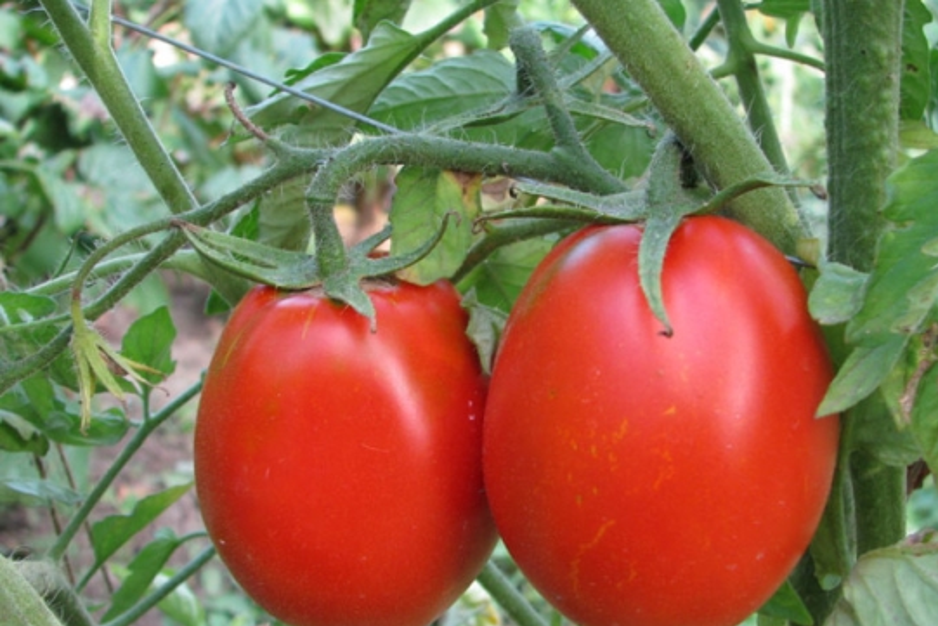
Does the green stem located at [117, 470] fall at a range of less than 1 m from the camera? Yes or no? yes
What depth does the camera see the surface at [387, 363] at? I'd estimate 0.330 m.
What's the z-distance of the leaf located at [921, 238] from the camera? I'd estimate 0.293 m.
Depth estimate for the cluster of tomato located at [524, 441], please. Roughly 0.314 m.
